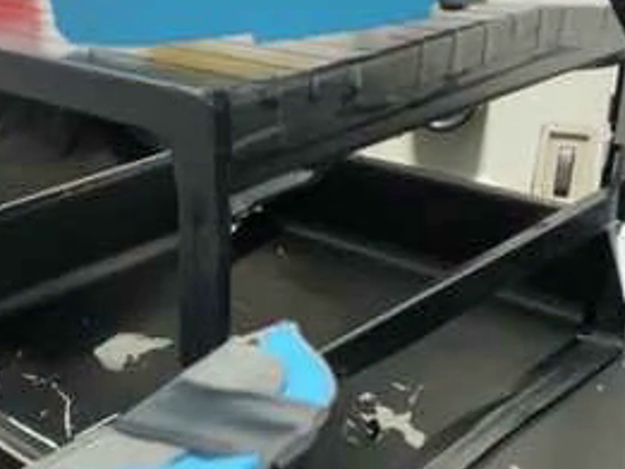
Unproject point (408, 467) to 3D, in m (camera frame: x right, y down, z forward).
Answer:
(0.031, 0.077, 0.363)

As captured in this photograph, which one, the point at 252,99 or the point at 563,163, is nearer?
the point at 252,99

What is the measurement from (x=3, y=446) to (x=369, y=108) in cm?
13.9

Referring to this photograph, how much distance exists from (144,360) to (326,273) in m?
0.121

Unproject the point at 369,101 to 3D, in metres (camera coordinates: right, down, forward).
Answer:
(0.014, -0.033, 0.268)

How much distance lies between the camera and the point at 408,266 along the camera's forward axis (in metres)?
0.529

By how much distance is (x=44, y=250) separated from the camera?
18.60 inches

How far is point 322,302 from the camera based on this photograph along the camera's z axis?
0.488 meters

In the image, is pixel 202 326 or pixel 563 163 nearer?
pixel 202 326

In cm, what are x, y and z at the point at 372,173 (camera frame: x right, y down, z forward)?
(2.9, -3.0, 53.8)

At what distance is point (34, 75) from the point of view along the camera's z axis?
26.5cm

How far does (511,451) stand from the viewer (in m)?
0.383

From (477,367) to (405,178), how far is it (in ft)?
0.398

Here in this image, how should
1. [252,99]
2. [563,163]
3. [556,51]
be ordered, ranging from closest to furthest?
[252,99], [556,51], [563,163]

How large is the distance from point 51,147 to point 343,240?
0.233 meters

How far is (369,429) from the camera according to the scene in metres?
0.388

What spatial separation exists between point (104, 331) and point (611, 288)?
0.205 meters

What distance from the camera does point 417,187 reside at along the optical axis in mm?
523

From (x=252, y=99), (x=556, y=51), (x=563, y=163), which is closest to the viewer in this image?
(x=252, y=99)

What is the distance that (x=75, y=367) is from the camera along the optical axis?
41.8cm

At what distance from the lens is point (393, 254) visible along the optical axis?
1.756 ft

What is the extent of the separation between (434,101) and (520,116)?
1.055ft
